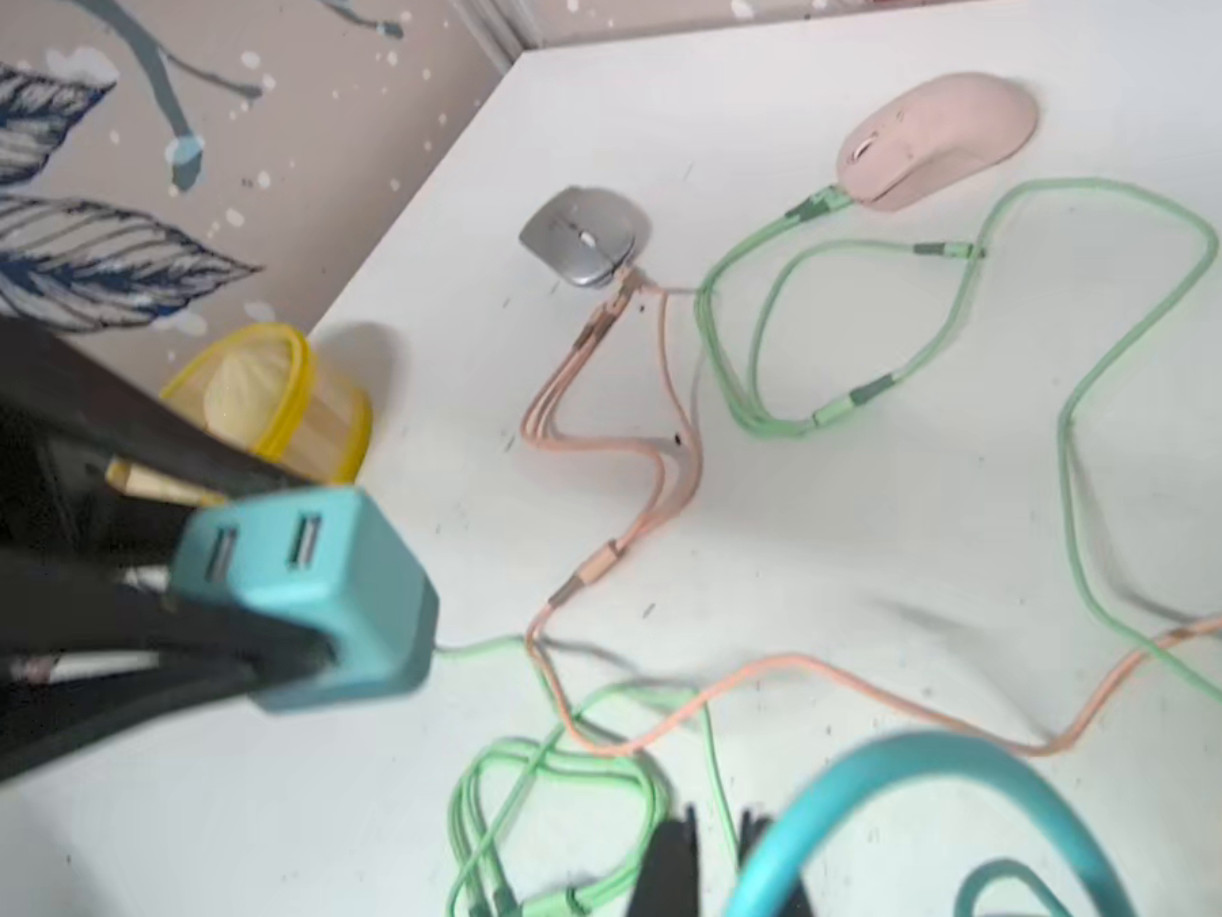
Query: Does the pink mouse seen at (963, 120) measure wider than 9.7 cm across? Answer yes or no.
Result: No
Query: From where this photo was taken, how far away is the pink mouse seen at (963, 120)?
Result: 48.7 cm
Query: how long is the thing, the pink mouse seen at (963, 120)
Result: 10.8 cm
